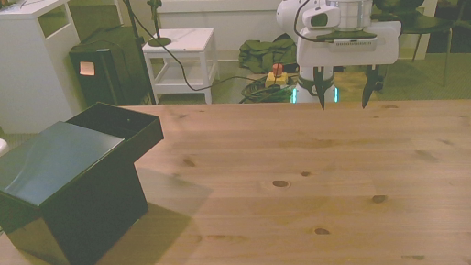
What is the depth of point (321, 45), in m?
0.696
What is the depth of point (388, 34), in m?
0.679
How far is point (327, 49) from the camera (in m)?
0.697
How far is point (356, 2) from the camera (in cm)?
64.0
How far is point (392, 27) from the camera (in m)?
0.673
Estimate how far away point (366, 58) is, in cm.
70.1
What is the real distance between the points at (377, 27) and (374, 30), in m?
0.009
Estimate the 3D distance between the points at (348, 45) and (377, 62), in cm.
6.9
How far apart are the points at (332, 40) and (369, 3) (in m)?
0.094
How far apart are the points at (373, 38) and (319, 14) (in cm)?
11.7
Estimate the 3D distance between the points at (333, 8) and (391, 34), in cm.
12.5
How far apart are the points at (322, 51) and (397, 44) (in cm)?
14.3
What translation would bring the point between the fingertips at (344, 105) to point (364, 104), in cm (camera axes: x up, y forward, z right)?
0.3, -1.4, 3.9
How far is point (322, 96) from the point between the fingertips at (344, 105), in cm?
5.7
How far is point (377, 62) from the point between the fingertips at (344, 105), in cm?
11.5
